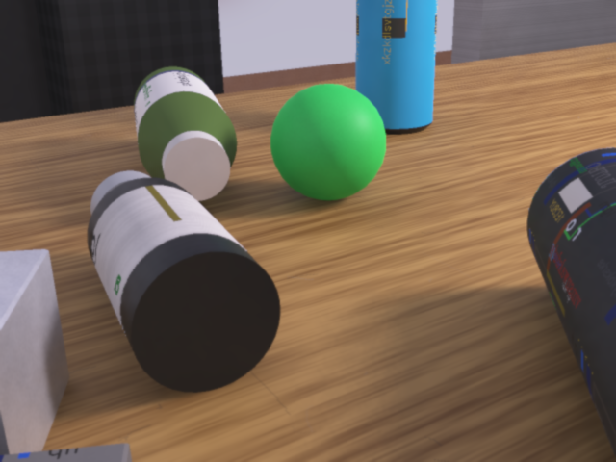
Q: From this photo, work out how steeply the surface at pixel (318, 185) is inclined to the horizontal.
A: about 60 degrees
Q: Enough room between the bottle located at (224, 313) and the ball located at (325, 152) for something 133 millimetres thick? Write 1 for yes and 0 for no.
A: 0
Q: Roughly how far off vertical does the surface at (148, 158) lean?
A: about 6 degrees
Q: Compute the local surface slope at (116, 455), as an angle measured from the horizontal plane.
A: about 0 degrees
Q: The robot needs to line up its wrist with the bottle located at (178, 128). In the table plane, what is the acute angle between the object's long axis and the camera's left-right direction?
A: about 76 degrees
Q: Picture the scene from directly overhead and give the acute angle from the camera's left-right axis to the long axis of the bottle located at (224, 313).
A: about 66 degrees
